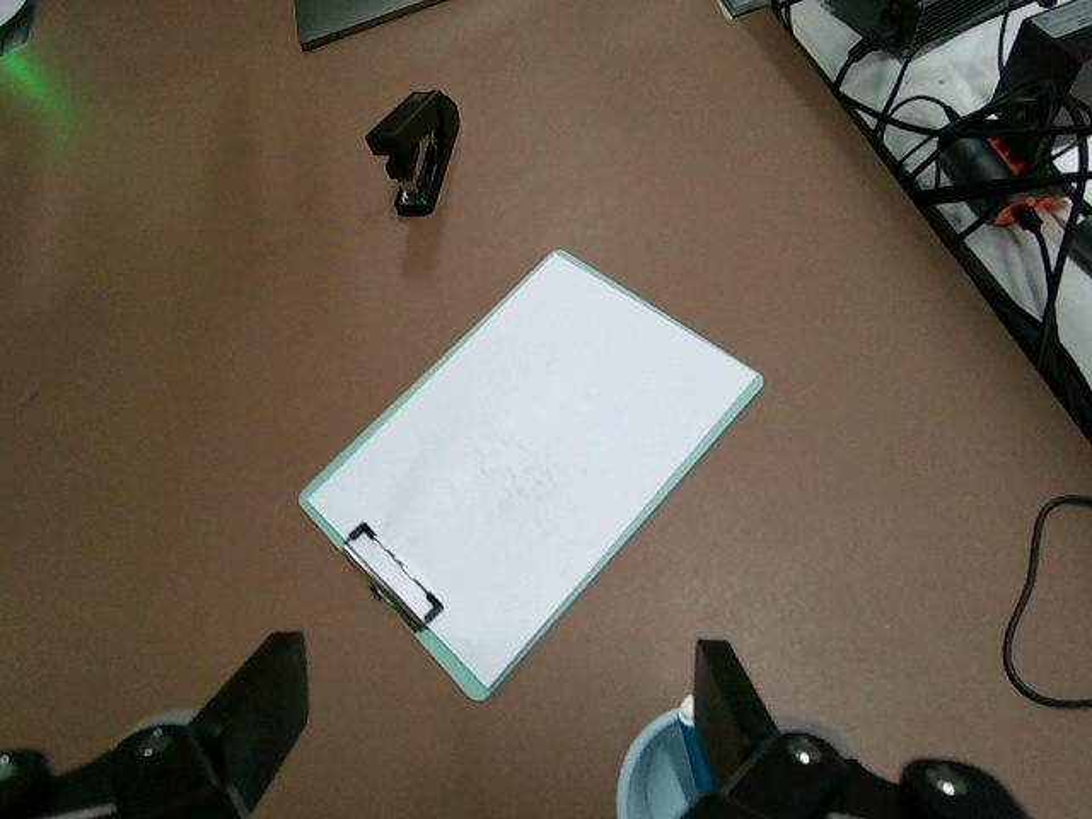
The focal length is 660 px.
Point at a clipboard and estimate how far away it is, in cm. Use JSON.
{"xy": [490, 493], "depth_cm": 49.5}
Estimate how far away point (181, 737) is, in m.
0.11
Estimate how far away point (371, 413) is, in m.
0.55
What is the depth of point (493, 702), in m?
0.43
